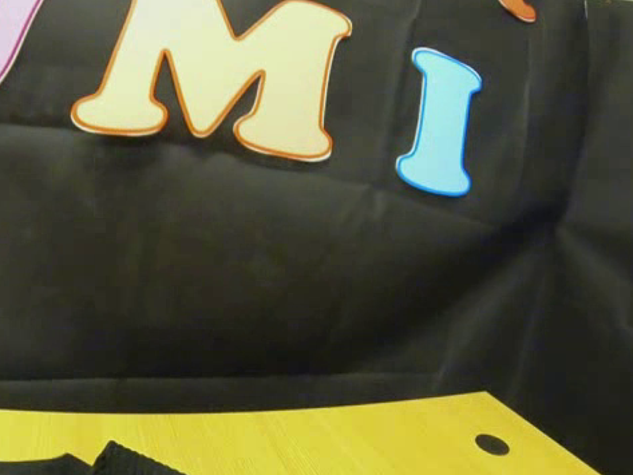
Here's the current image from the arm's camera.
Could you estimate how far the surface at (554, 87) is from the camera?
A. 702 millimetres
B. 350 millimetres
A.
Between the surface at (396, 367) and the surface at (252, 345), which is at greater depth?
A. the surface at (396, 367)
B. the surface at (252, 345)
A.
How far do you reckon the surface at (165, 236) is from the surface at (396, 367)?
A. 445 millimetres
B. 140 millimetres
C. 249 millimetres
A.
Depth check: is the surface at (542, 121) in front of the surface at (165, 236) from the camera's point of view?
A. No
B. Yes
A.
